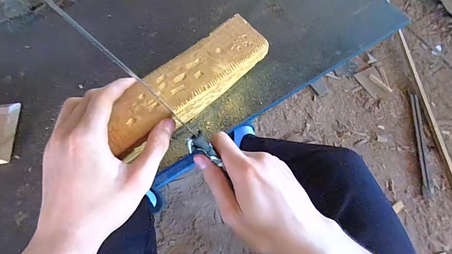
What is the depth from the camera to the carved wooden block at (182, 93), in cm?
26.6
